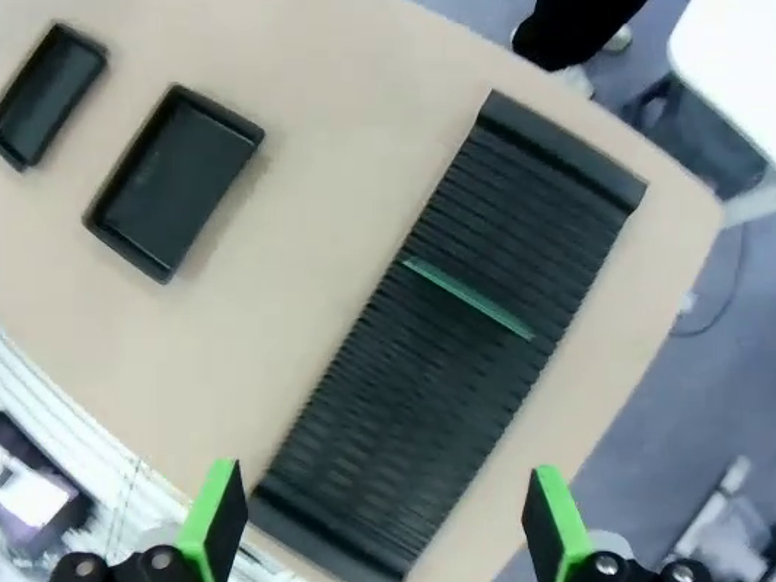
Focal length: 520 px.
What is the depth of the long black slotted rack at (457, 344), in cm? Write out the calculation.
Physical size ~ 17.4 cm
Edge pixels: (368, 304), (525, 397)
Size in pixels = sqrt((525 - 368)**2 + (397 - 304)**2) = 182 px
Distance = focal length * physical size / size in pixels = 520 * 17.4 / 182 = 49.7 cm
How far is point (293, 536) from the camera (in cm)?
47.4
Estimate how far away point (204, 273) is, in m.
0.528
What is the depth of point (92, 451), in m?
0.681
